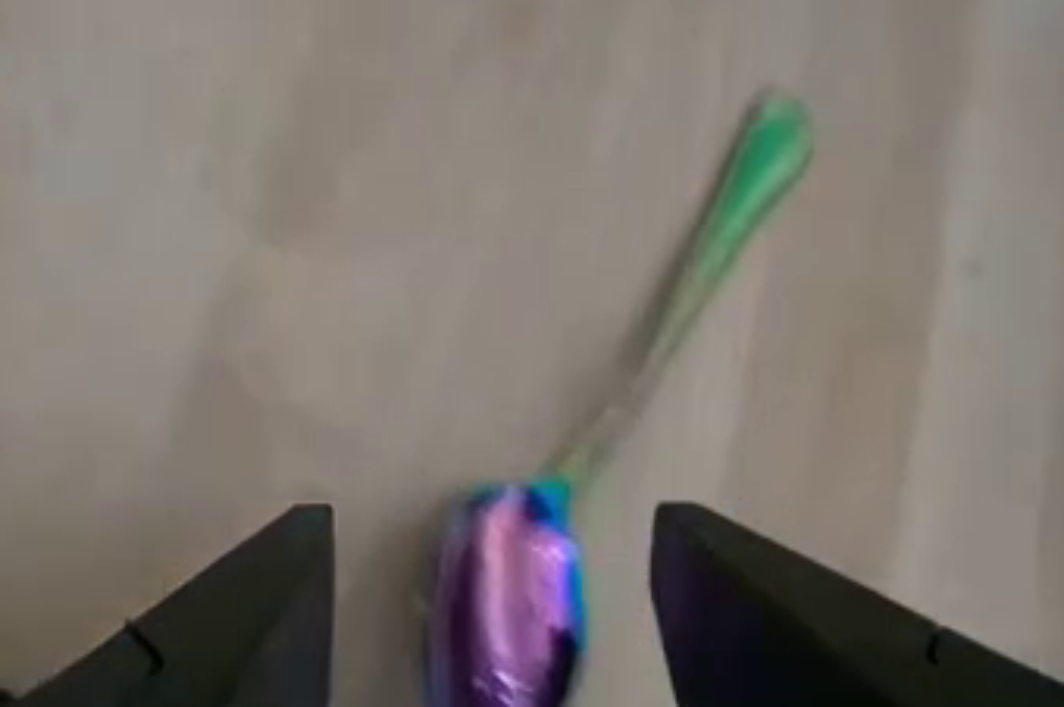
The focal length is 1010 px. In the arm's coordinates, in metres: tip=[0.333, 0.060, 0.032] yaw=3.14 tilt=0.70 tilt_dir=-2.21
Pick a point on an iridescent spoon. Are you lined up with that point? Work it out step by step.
Iridescent spoon: pixel (502, 639)
Spot straight below the gripper: (360, 544)
Offset right in the image: about 0.014 m
Offset up in the image: about -0.012 m
Image right, in the arm's axes = (cos(yaw), sin(yaw)) = (cos(3.14), sin(3.14)) = (-1.000, 0.002)
Image up, in the arm's axes = (-sin(yaw), cos(yaw)) = (-0.002, -1.000)
Move = offset right * image right + offset up * image up = 0.014 * (-1.000, 0.002) + (-0.012) * (-0.002, -1.000) = (-0.014, 0.012) m
Target = tip + move = (0.333, 0.060) + (-0.014, 0.012) = (0.319, 0.072) m
Distance to move = sqrt((-0.014)^2 + 0.012^2) = 0.018 m
Lined up (within 0.02 m)? 0.018 < 0.02, so yes
